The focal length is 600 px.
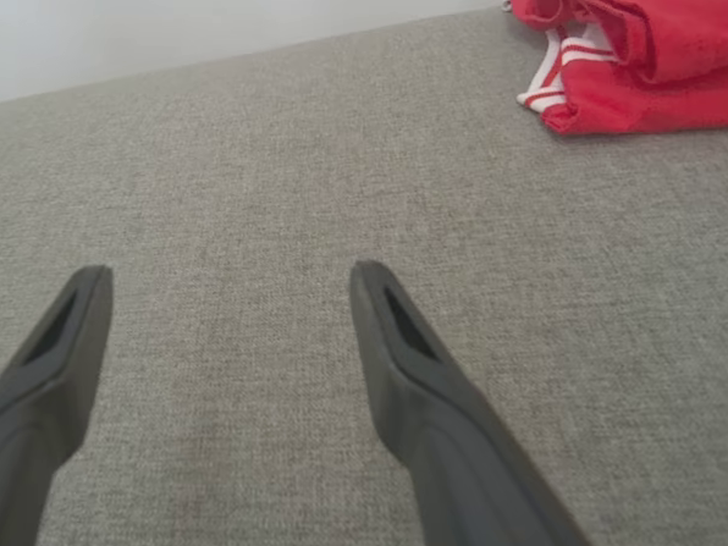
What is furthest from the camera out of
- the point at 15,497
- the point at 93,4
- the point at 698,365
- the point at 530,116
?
the point at 93,4

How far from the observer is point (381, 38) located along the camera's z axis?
0.327 metres

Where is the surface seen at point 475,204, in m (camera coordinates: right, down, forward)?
(0.035, -0.022, 0.200)

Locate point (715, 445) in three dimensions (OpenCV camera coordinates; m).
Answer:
(0.072, 0.035, 0.141)

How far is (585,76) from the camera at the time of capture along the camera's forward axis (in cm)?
22.1

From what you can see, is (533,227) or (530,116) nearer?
(533,227)

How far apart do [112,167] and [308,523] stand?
0.178 meters

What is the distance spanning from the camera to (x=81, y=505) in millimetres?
140

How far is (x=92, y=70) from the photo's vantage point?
501 mm

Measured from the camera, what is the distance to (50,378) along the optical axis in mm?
76

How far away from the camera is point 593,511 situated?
0.134 metres

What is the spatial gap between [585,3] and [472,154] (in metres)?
0.077

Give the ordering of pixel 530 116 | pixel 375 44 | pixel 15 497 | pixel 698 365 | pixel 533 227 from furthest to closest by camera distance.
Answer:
pixel 375 44, pixel 530 116, pixel 533 227, pixel 698 365, pixel 15 497

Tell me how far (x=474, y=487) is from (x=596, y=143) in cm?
17.0

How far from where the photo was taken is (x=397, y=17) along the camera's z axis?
489mm

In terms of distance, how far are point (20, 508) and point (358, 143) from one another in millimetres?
189

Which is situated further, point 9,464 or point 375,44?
point 375,44

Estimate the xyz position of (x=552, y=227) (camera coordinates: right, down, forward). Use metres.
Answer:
(0.054, -0.014, 0.189)

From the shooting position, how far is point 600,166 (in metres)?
0.207

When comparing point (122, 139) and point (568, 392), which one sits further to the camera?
point (122, 139)

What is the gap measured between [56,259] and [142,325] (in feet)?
0.181

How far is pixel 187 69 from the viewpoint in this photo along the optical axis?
344mm

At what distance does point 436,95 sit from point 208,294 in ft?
0.444
